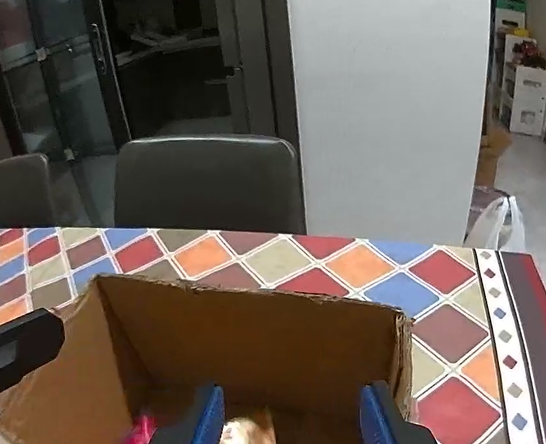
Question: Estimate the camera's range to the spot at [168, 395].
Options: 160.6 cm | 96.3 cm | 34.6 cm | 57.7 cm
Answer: 34.6 cm

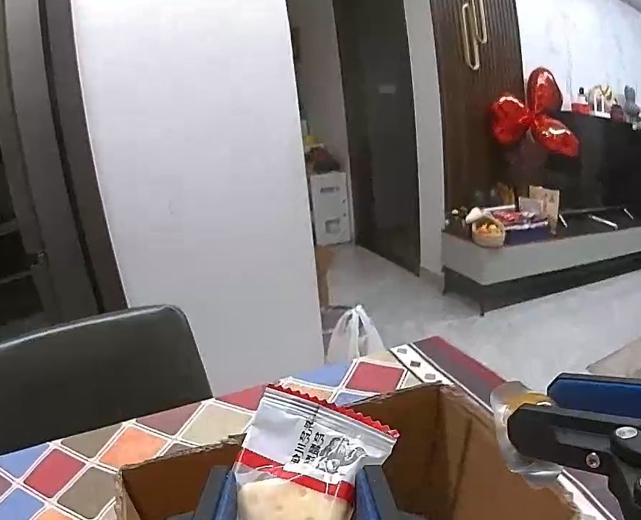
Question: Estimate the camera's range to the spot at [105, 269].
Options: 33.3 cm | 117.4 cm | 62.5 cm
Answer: 117.4 cm

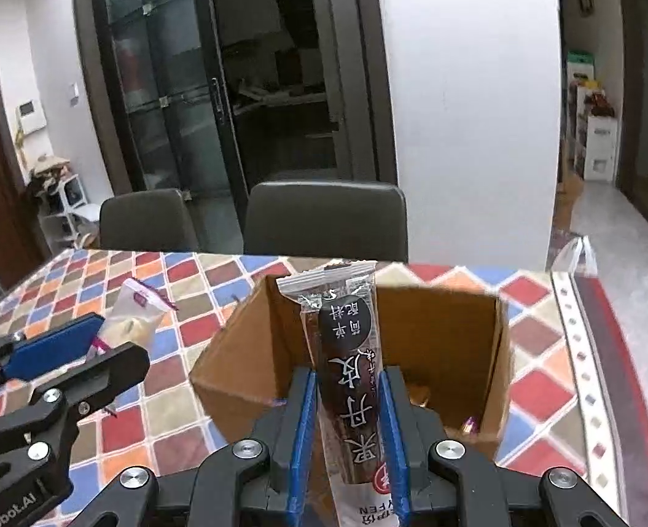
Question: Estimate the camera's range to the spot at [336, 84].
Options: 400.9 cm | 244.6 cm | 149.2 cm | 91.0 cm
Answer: 149.2 cm

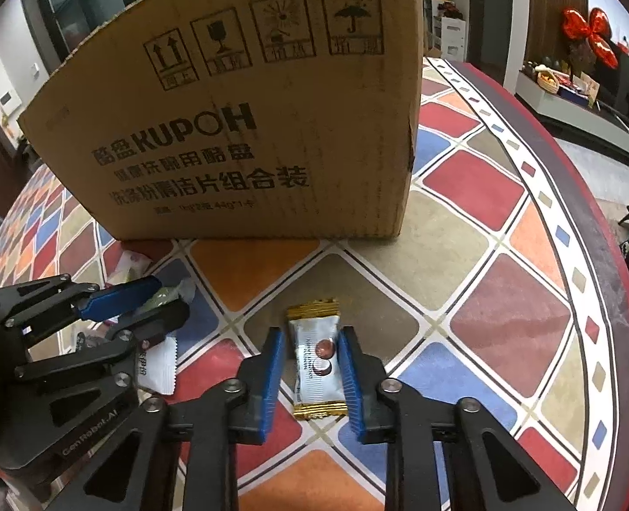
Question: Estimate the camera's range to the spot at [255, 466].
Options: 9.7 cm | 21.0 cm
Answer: 9.7 cm

